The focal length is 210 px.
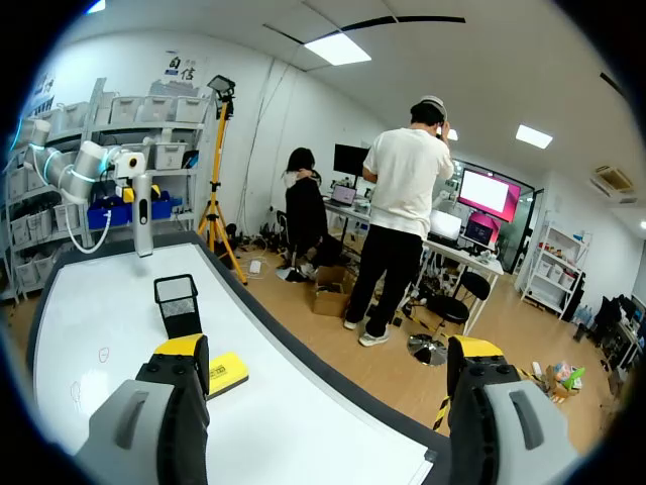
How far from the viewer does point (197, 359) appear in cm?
6.9

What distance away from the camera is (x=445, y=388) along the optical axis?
41.30 inches

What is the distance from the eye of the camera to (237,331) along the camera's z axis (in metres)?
0.362

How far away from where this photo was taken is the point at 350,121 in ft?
11.845

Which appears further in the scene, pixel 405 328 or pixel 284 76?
pixel 284 76

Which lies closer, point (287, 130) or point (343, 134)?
point (287, 130)

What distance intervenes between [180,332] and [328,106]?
12.527 ft

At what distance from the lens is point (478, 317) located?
196.3 cm

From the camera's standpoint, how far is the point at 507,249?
399.7 cm

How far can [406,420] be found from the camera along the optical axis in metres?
0.238

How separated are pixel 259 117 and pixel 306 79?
1095mm

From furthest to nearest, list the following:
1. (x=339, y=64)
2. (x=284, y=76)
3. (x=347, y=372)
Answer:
(x=284, y=76), (x=339, y=64), (x=347, y=372)

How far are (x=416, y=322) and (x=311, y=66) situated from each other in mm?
3617

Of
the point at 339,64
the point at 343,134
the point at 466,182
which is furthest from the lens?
the point at 343,134

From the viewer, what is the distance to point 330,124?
3289 millimetres

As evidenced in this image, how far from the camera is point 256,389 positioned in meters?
0.259

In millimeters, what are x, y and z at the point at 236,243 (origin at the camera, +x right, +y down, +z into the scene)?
(-963, -44, 2093)

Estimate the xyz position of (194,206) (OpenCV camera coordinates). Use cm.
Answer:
(-134.4, -40.6, 180.4)

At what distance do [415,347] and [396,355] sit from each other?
18.5cm

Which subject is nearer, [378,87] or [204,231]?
[204,231]

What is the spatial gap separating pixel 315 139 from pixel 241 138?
1.317 metres

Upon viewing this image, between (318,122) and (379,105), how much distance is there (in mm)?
1391

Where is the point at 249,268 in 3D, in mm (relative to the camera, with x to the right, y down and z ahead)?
(-824, 221, 2122)
